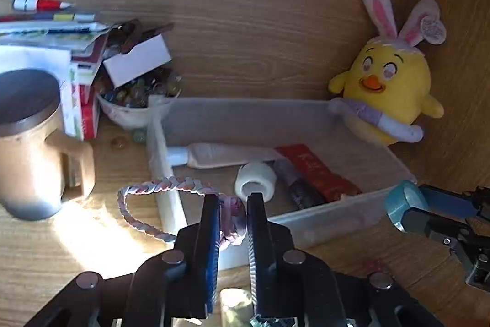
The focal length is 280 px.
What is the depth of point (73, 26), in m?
0.223
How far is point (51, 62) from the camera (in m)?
0.198
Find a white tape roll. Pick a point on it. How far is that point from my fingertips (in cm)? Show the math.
Where the fingertips would meet: pixel (234, 205), depth ≈ 13.1 cm
White tape roll: pixel (256, 177), depth ≈ 26.9 cm
Ahead = object depth − fingertip depth = 26.9 − 13.1 = 13.8 cm
Right of the fingertips ≈ 2.1 cm
Down from the fingertips ≈ 0.9 cm
Total distance = √(ahead² + right² + down²) = √(13.8² + 2.1² + 0.9²) = 14.0 cm
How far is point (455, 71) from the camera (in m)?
0.357
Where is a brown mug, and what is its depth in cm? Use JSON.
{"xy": [12, 113], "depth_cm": 15.0}
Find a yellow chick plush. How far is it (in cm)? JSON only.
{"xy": [386, 86], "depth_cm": 37.6}
